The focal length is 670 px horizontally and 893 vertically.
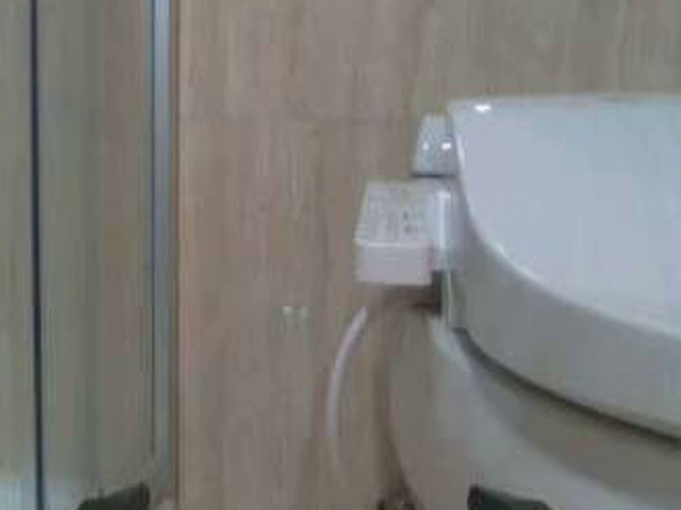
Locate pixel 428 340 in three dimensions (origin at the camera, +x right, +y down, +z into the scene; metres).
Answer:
(0.069, 0.052, 0.540)

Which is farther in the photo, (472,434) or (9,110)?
(9,110)

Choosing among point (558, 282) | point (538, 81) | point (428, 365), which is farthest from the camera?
point (538, 81)

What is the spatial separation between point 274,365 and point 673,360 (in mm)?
706

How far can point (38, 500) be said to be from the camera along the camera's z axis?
2.166ft

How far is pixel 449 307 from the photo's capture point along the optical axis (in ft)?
1.742

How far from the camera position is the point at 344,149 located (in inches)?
39.14

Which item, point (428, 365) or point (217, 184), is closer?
point (428, 365)

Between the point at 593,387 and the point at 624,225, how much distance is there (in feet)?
0.397

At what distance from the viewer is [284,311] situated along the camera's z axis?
1.003 meters

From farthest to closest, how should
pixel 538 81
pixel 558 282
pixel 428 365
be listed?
pixel 538 81
pixel 428 365
pixel 558 282

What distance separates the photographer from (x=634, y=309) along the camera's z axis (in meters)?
0.382

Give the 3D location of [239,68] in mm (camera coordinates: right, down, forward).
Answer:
(-153, -209, 1001)

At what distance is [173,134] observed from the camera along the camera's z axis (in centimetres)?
100.9

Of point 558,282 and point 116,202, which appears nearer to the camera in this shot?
point 558,282

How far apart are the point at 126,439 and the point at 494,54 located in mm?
680

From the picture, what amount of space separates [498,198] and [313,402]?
0.536 meters

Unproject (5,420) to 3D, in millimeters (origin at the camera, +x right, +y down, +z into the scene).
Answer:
(-335, 124, 632)

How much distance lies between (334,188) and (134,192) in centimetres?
30.6

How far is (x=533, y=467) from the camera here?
435mm

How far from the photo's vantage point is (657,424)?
1.200ft

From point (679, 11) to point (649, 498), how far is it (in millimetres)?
739

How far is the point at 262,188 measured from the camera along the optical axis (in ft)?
3.286
